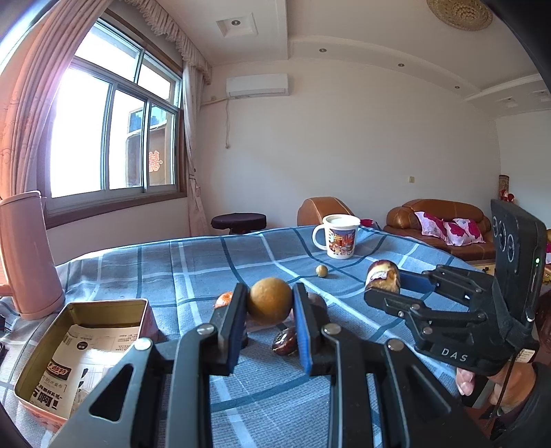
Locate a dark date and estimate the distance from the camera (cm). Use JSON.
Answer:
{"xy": [285, 341], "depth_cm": 20.2}

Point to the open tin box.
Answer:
(86,341)

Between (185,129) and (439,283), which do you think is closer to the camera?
(439,283)

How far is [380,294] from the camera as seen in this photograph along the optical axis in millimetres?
151

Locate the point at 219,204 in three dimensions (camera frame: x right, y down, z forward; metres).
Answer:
(-0.637, -0.409, 2.650)

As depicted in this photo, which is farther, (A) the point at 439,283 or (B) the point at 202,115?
(B) the point at 202,115

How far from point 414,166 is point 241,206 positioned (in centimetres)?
247.9

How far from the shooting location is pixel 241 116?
7.809 ft

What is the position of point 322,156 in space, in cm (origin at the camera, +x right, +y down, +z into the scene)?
(65.7, -98.4, 243.0)

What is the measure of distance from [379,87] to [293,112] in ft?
4.46

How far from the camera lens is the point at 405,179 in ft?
7.79

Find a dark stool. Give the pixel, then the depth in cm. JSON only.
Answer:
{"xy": [239, 222], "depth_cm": 214.9}

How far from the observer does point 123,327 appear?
233 millimetres

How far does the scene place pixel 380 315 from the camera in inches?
10.66

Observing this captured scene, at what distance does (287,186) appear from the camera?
255.7 cm

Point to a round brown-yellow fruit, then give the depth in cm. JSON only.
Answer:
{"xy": [270, 301], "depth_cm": 10.5}

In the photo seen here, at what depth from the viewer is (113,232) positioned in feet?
3.91

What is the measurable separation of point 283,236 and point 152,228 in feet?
5.22

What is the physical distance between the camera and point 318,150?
2416 millimetres

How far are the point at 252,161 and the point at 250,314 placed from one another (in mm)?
2601

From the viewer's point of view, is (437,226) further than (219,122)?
No
